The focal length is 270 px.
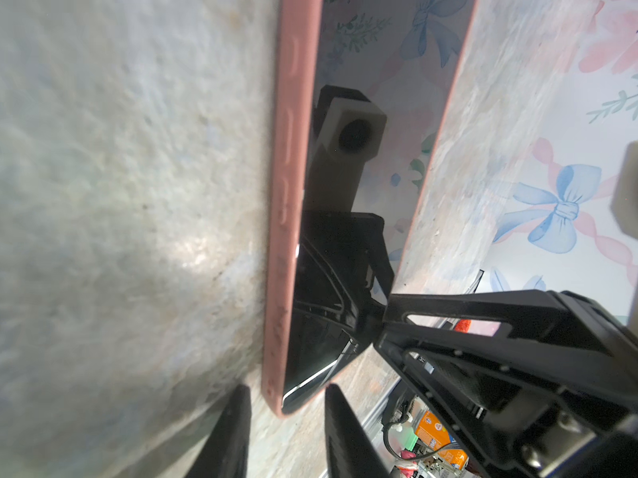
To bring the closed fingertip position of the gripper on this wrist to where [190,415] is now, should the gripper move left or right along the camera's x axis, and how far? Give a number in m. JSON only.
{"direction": "left", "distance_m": 0.026}

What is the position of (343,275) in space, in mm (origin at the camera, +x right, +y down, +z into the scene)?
(8, 13, 102)

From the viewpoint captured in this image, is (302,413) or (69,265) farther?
(302,413)

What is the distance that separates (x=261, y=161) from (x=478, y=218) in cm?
32.8

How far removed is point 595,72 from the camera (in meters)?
0.47

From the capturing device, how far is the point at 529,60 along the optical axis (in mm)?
233

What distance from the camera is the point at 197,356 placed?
0.227ft

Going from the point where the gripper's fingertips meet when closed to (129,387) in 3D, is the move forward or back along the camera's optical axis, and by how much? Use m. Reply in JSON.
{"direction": "back", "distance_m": 0.036}

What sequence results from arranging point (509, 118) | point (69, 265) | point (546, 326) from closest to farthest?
point (69, 265), point (546, 326), point (509, 118)

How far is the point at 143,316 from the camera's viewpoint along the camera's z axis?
0.05 metres

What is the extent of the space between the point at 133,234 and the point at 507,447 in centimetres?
15.7

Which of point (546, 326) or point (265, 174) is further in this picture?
point (546, 326)

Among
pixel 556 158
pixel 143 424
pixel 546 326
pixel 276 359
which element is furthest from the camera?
pixel 556 158

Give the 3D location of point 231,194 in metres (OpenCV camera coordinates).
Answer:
(-0.021, -0.010, 0.060)

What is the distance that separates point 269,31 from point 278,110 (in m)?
0.01

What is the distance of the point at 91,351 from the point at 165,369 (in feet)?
0.06

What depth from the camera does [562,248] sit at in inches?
20.92

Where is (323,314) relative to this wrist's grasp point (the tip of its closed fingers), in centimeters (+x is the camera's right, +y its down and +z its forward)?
(1.4, -2.7, 0.6)

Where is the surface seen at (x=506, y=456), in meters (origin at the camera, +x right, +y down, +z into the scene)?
(0.076, 0.083, 0.118)

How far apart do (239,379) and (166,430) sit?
2.4 centimetres

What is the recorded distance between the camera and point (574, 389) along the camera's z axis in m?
0.10

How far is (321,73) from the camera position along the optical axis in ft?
0.21

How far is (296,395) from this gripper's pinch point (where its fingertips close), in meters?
0.01

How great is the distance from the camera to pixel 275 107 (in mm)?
62

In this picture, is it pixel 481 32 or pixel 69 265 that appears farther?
pixel 481 32

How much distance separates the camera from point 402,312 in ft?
0.49

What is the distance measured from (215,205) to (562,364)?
12.9 cm
